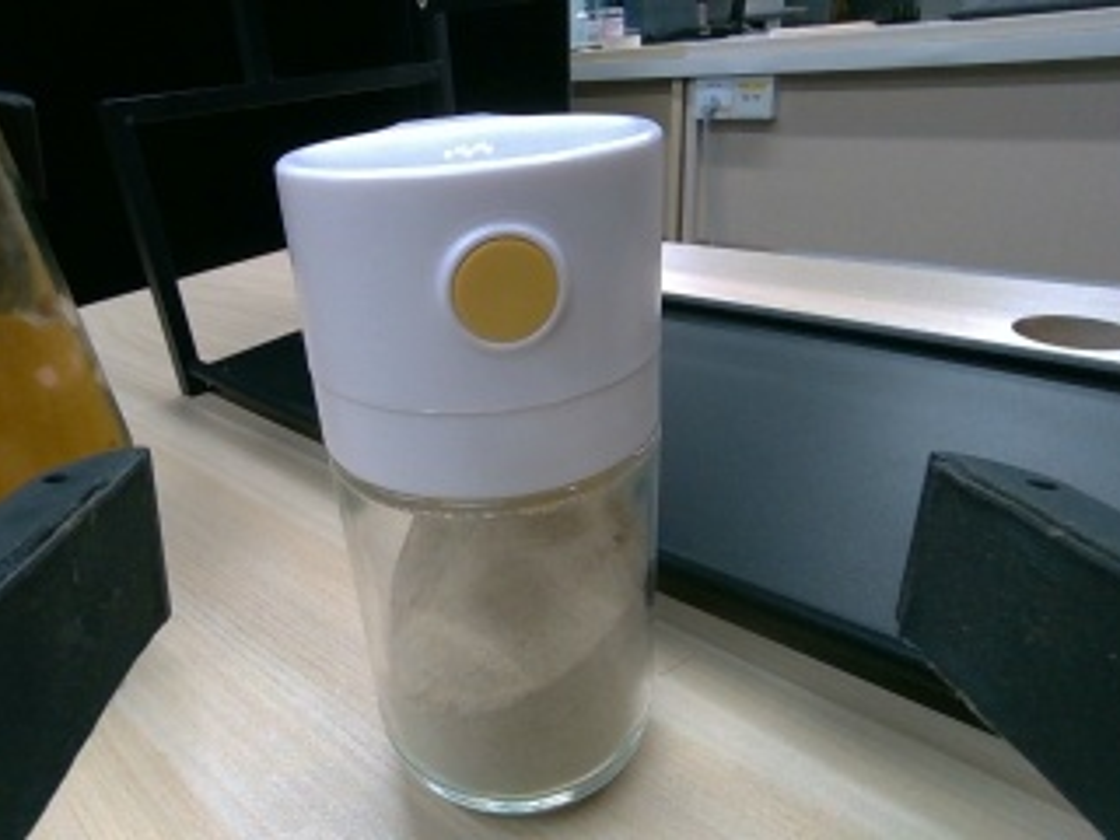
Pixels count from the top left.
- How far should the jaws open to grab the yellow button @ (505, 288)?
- 1.6 cm
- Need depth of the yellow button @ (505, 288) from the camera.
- 11.1 cm
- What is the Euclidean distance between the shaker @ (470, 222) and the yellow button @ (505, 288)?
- 1.1 cm
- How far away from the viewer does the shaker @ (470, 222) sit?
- 10.7 cm
